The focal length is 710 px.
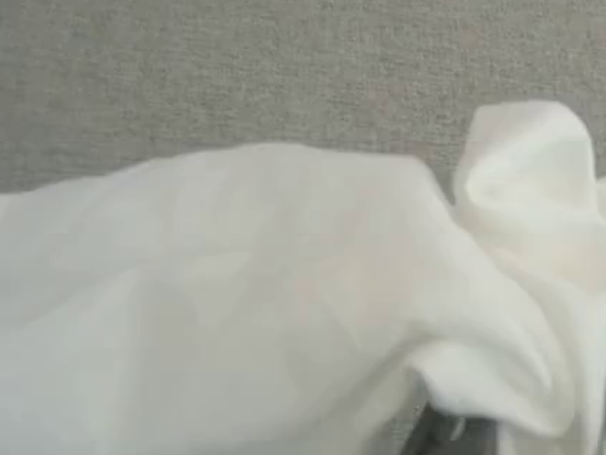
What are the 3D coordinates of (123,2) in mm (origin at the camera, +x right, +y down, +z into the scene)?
(-50, -66, 242)

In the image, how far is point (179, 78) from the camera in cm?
23.1

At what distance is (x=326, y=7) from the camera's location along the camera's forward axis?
0.819 ft

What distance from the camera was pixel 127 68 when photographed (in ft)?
0.757

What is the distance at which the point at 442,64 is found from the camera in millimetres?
243

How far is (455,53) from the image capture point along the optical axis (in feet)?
0.806

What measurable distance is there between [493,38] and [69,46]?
0.428 feet

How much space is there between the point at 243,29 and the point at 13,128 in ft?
0.231

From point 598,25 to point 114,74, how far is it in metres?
0.168

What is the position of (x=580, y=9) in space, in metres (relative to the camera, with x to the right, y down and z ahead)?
(0.104, -0.085, 0.263)

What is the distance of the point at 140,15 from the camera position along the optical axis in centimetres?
24.0

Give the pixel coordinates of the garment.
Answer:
(39, 318)

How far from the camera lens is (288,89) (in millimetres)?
233

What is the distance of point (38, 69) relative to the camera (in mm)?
228
